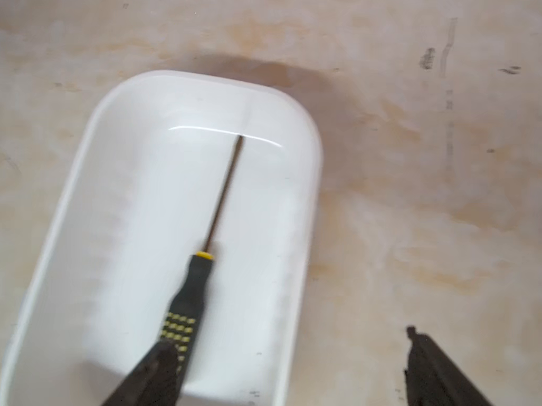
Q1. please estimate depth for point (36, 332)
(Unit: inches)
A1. 9 inches.

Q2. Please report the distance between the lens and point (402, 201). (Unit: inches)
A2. 11 inches.

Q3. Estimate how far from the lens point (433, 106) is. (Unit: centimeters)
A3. 31 centimeters.

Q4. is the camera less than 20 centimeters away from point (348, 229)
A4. No.

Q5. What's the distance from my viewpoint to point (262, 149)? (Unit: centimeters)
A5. 31 centimeters.

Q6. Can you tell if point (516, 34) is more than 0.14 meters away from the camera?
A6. Yes.

